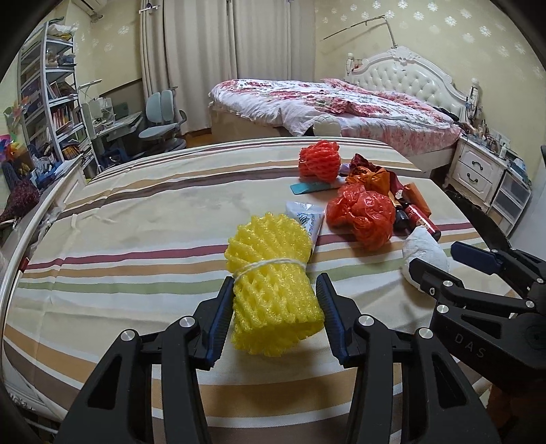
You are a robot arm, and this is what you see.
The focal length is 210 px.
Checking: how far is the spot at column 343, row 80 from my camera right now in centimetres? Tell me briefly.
I'd estimate 243.3 centimeters.

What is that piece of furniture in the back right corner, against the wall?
A bed

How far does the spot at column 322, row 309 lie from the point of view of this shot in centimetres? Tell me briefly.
I'd estimate 9.6 centimeters.

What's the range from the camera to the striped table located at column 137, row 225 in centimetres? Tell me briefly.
About 22.6 centimeters from the camera.

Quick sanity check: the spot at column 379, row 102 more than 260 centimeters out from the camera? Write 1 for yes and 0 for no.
0

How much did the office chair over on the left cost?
I can't tell the chair's price from this photo.

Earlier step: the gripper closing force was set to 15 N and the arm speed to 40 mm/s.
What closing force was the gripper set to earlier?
The gripper closing force was set to 15 N.

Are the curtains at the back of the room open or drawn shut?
Drawn shut

